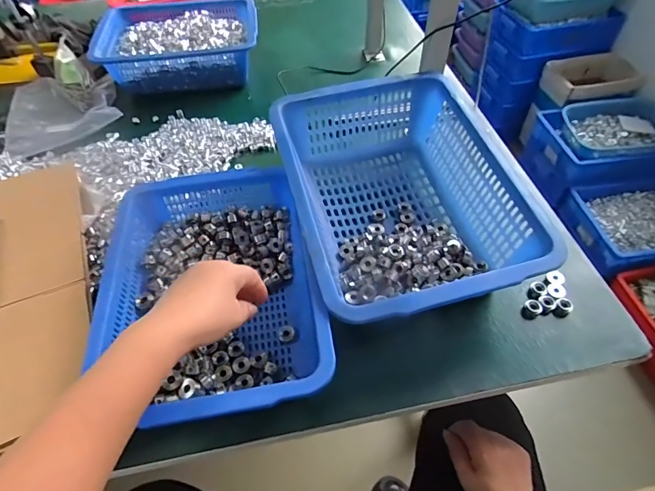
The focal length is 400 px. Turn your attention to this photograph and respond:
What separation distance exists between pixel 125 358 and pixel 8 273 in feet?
0.940

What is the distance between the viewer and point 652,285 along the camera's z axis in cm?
121.9

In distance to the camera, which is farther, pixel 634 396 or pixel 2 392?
pixel 634 396

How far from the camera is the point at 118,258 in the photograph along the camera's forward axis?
45.6 centimetres

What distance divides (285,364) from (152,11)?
2.745 ft

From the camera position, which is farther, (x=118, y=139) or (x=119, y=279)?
(x=118, y=139)

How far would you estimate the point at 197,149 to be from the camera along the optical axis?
0.694 m

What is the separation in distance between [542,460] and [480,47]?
1703 mm

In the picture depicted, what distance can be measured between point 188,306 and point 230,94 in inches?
24.19

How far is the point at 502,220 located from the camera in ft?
1.652

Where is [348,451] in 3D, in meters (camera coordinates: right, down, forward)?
(0.056, 0.546, 1.069)

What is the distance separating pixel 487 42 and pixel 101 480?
2024 millimetres

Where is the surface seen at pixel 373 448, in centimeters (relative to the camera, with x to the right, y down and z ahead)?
(11.9, 53.2, 105.8)

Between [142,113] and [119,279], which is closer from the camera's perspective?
[119,279]

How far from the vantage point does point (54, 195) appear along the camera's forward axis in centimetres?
57.5

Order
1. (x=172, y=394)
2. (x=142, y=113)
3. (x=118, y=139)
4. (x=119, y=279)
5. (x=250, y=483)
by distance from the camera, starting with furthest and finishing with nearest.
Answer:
1. (x=250, y=483)
2. (x=142, y=113)
3. (x=118, y=139)
4. (x=119, y=279)
5. (x=172, y=394)

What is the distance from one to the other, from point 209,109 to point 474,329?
64.6cm

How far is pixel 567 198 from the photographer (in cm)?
139.5

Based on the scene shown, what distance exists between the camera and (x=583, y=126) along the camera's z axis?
1511 millimetres

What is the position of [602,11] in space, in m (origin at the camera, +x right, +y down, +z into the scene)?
(1.167, -0.990, 1.697)

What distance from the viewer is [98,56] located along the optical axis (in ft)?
2.472

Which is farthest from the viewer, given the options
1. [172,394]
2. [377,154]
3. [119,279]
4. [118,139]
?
[118,139]

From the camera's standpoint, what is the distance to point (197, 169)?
67.1cm
